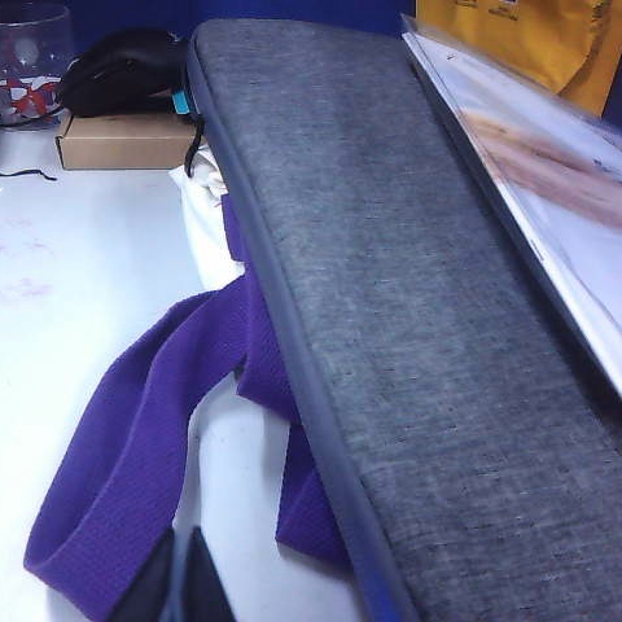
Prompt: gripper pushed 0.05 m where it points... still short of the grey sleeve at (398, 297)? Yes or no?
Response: yes

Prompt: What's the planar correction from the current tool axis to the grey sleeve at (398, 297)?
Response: right 0.067 m / down 0.030 m

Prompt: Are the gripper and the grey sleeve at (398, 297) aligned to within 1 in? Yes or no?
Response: no

